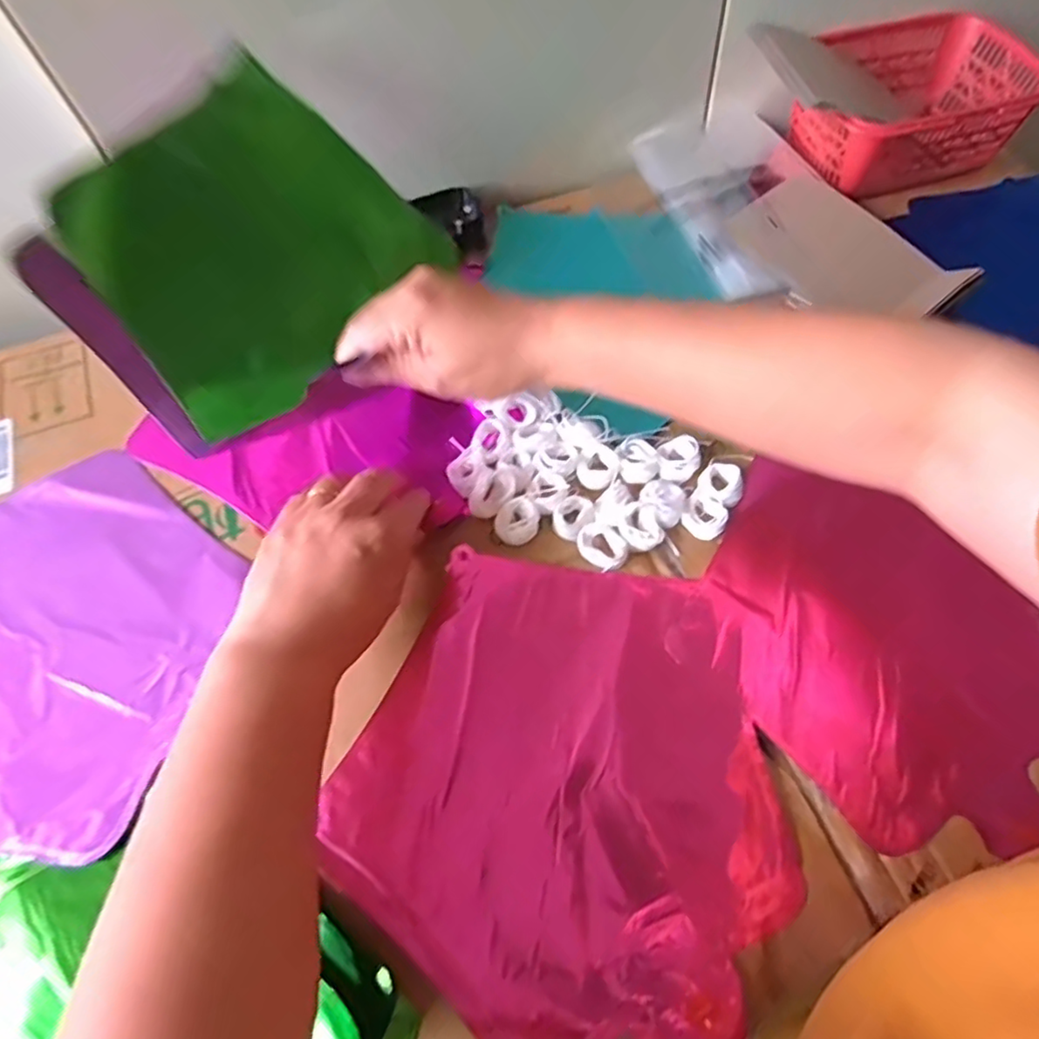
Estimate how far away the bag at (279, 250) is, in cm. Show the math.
Endpoints: (135, 347), (374, 166)
Actual span ≈ 18.4 cm
Span in pixels = √((374 − 135)² + (347 − 166)²) = 300 px
Focal length ≈ 640 px
Depth = focal length × actual span ÷ span in pixels = 640 × 18.4 ÷ 300 = 39.3 cm
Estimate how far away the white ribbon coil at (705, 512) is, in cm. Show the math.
Endpoints: (684, 509), (725, 526)
Actual span ≈ 2.8 cm
Span in pixels = √((725 − 684)² + (526 − 509)²) = 44 px
Depth = focal length × actual span ÷ span in pixels = 640 × 2.8 ÷ 44 = 40.7 cm
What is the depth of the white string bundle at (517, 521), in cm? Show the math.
Endpoints: (518, 496), (518, 546)
Actual span ≈ 3.1 cm
Span in pixels = 546 − 496 = 50 px
Depth = focal length × actual span ÷ span in pixels = 640 × 3.1 ÷ 50 = 39.7 cm
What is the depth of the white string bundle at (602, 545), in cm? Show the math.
Endpoints: (583, 526), (620, 567)
Actual span ≈ 3.4 cm
Span in pixels = √((620 − 583)² + (567 − 526)²) = 55 px
Depth = focal length × actual span ÷ span in pixels = 640 × 3.4 ÷ 55 = 39.6 cm
